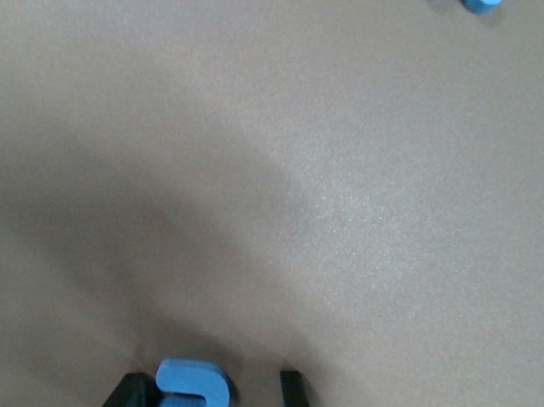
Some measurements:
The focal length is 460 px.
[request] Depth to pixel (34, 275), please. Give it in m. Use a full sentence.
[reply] The distance between the lens and pixel (34, 275) is 0.144 metres.
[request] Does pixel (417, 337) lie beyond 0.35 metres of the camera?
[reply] nope
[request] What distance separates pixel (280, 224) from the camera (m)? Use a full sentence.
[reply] The distance from the camera to pixel (280, 224) is 0.150 metres.
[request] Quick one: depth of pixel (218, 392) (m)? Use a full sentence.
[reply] The range from the camera to pixel (218, 392) is 0.140 metres.
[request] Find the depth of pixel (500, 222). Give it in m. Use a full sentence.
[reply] The camera sees pixel (500, 222) at a depth of 0.156 metres.
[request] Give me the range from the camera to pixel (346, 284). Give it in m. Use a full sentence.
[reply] The depth at pixel (346, 284) is 0.152 metres.
